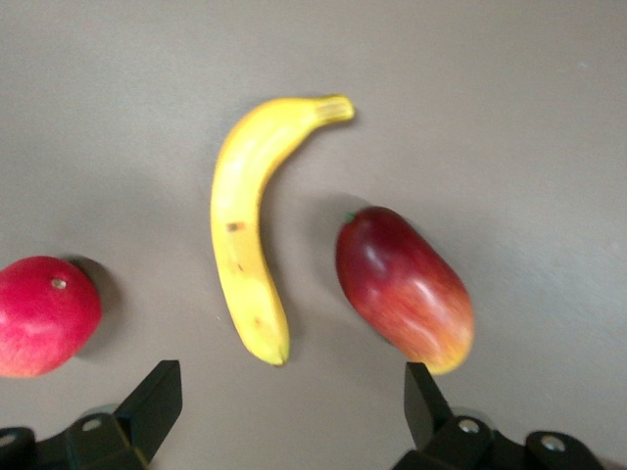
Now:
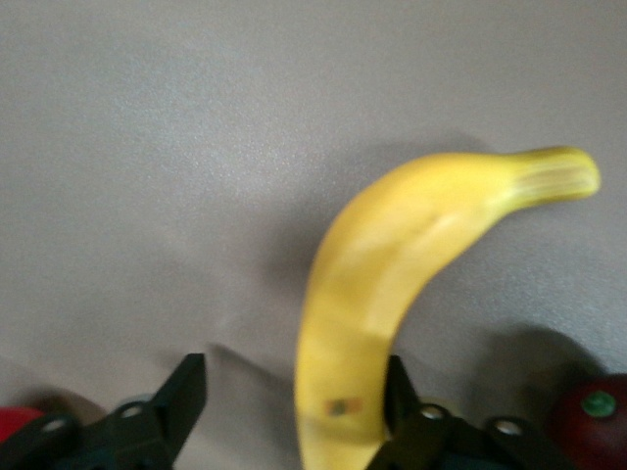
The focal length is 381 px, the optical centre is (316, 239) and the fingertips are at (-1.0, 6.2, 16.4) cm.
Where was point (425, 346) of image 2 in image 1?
[284, 209]
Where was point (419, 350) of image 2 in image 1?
[281, 212]
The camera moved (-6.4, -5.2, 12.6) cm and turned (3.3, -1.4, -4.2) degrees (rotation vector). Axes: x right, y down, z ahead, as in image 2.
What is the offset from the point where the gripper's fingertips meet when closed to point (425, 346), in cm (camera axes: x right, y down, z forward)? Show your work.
Match in image 1: (284, 209)
Lens distortion: small
Corrected for the turn = (284, 209) rotated by (-3.3, 1.4, 4.2) degrees = (295, 229)
Disparity in x = 295 − 425 = -130 px
Pixels from centre = 295 − 316 = -21 px
Depth = (focal length × move right − pixels from centre × move ahead) / disparity = (381 × (-6.4) − (-21) × 12.6) / (-130) = (-2438.4 − (-264.6)) / (-130) = -2173.8 / (-130) = 16.7 cm
Right of the camera = (x − centre x) × depth / focal length = (425 − 316) × 16.7 / 381 = 4.8 cm
Down from the camera = (y − centre y) × depth / focal length = (346 − 239) × 16.7 / 381 = 4.7 cm
From the fingertips = (right, down, depth) − fingertips = (4.8, 4.7, 16.7) − (-1.0, 6.2, 16.4) = (5.8, -1.5, 0.3) cm
Would the fingertips close on that exact spot? no
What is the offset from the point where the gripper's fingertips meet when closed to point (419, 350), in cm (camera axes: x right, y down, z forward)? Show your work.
Match in image 1: (281, 212)
Lens distortion: small
Corrected for the turn = (281, 212) rotated by (-3.3, 1.4, 4.2) degrees = (292, 232)
Disparity in x = 292 − 419 = -127 px
Pixels from centre = 292 − 316 = -24 px
Depth = (focal length × move right − pixels from centre × move ahead) / disparity = (381 × (-6.4) − (-24) × 12.6) / (-127) = (-2438.4 − (-302.4)) / (-127) = -2136 / (-127) = 16.8 cm
Right of the camera = (x − centre x) × depth / focal length = (419 − 316) × 16.8 / 381 = 4.5 cm
Down from the camera = (y − centre y) × depth / focal length = (350 − 239) × 16.8 / 381 = 4.9 cm
From the fingertips = (right, down, depth) − fingertips = (4.5, 4.9, 16.8) − (-1.0, 6.2, 16.4) = (5.5, -1.3, 0.4) cm
Would the fingertips close on that exact spot? no
